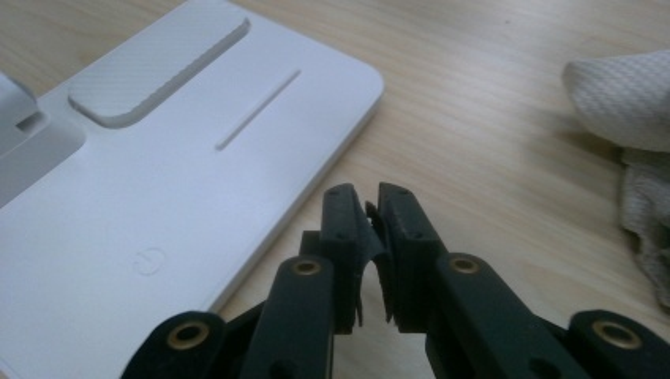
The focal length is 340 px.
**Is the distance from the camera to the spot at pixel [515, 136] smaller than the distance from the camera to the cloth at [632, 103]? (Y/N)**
N.

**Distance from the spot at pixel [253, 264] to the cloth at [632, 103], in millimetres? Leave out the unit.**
150

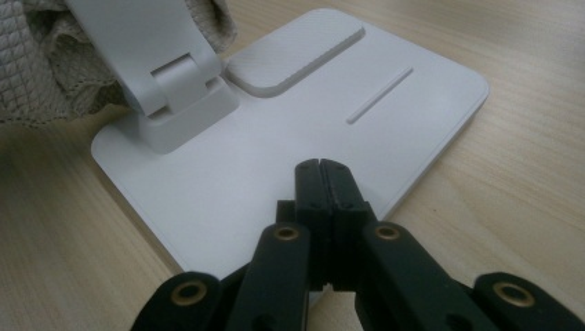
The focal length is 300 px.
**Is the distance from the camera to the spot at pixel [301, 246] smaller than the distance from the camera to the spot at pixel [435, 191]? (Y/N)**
Y.

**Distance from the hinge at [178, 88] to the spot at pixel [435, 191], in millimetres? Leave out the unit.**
119

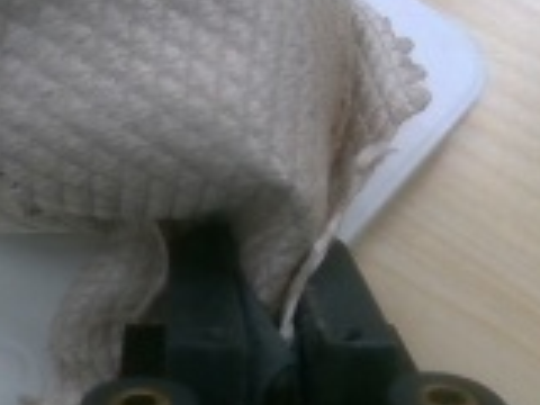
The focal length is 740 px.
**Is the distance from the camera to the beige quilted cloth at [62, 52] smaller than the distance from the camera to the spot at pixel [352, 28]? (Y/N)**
Y.

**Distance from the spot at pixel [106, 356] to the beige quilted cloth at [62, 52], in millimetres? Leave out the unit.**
40

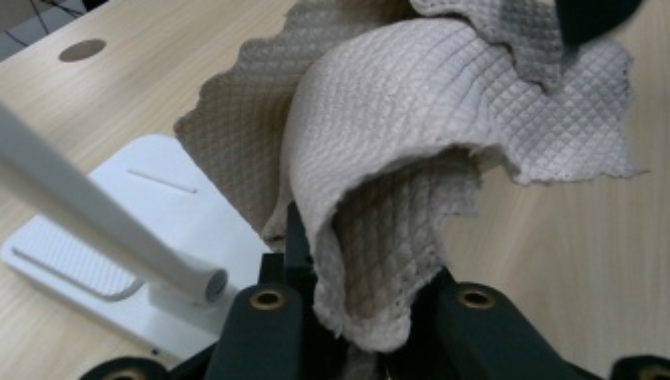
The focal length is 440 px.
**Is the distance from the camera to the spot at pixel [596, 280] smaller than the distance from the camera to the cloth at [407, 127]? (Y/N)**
N.

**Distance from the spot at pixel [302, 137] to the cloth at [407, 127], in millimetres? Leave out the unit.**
25

